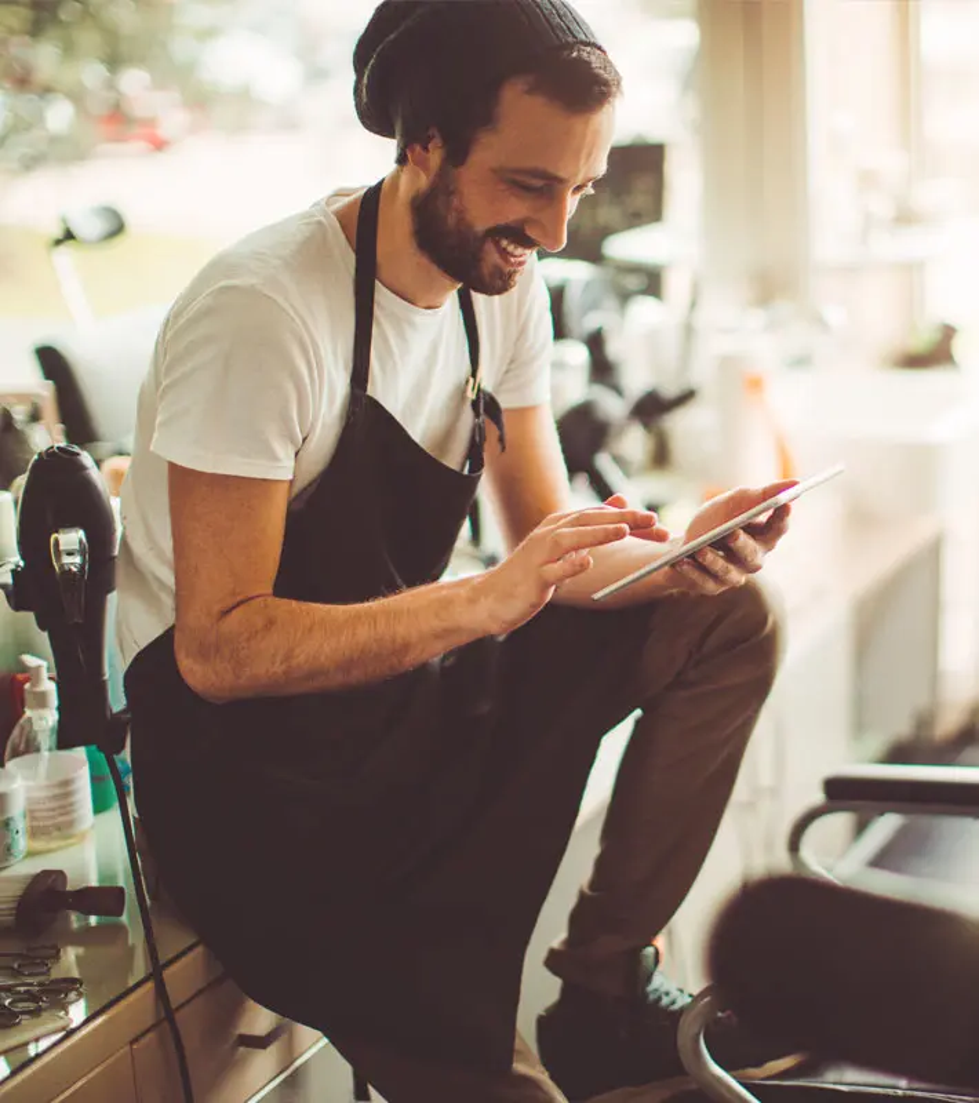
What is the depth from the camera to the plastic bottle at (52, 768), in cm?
144.6
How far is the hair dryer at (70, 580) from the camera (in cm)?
133.3
